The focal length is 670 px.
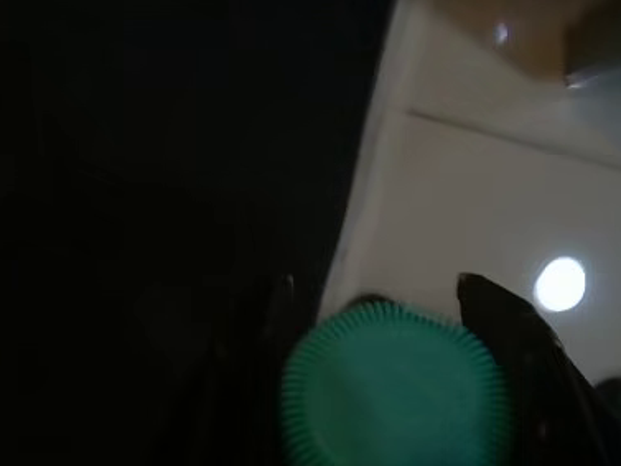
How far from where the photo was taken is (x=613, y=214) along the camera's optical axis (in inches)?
25.24

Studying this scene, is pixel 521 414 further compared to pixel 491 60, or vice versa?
pixel 491 60

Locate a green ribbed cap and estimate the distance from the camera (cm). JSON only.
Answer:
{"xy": [392, 424], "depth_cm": 7.9}

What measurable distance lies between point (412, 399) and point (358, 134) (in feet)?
1.86

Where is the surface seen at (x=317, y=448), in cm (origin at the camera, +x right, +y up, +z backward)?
(0.1, -2.5, -7.8)

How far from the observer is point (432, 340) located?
0.09 metres

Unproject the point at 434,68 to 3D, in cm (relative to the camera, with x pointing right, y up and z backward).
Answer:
(11.7, 15.8, -63.8)

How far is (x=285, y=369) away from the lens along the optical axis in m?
0.09

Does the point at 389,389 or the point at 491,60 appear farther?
the point at 491,60

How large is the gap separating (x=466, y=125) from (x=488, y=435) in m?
0.59

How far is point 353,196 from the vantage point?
64.4 centimetres

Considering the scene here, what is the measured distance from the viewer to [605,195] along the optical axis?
0.64 metres

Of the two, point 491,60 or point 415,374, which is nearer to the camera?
point 415,374

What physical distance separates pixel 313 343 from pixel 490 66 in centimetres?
59.9

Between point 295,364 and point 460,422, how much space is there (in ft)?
0.07

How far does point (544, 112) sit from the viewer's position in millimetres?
636

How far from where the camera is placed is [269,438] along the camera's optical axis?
79 millimetres

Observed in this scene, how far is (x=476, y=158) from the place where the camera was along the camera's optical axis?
0.64m
